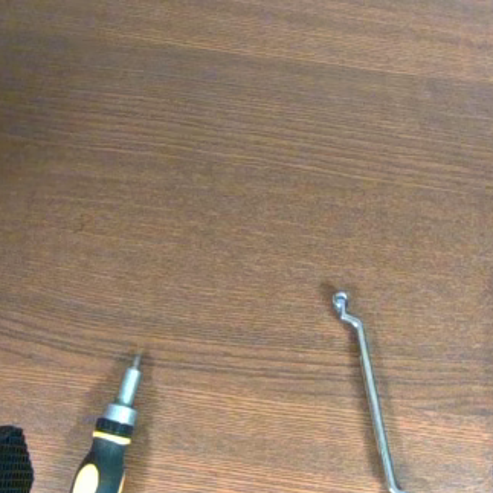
**Question:** If the yellow-and-black screwdriver at x=103, y=473 were turned to face away from the thin silver wrench at x=376, y=411, which way would it face in the image, right or left?
**Answer:** left

**Question:** Pulling a string tight with the thin silver wrench at x=376, y=411 as the anchor and the yellow-and-black screwdriver at x=103, y=473 as the far end, which way does it stretch in the image, right or left?
**Answer:** left

